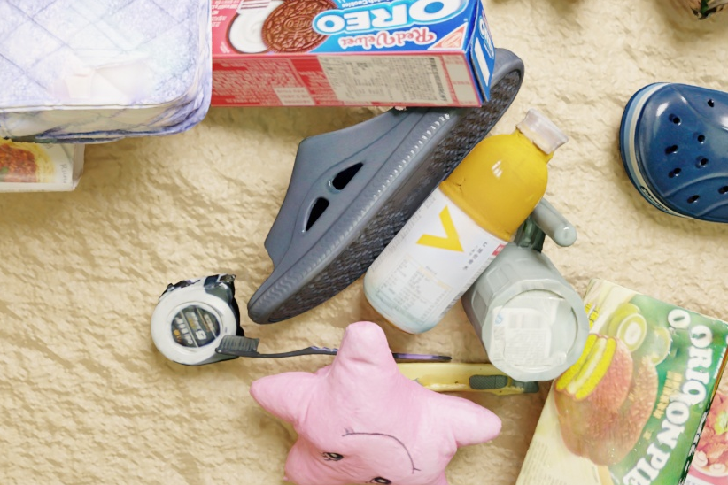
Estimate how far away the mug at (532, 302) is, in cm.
62.0
